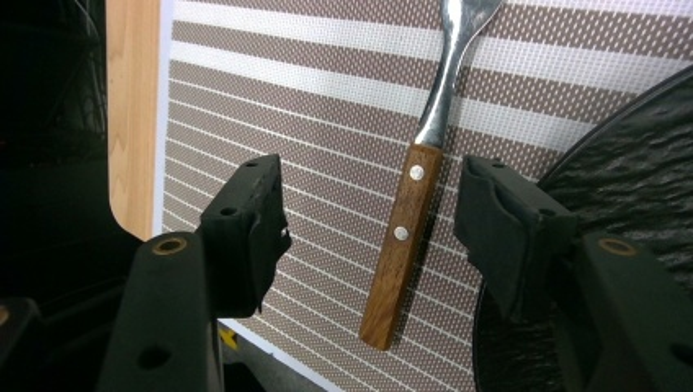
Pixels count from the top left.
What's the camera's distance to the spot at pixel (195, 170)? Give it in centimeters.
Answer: ~22.8 cm.
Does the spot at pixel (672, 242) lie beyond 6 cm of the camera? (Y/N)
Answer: Y.
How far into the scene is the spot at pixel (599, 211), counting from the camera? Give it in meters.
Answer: ~0.108 m.
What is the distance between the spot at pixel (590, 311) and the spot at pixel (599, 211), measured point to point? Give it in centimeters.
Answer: ~5.9 cm.
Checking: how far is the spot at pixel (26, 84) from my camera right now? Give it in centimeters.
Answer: ~126.2 cm.
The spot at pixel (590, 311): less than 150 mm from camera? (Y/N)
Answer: Y.
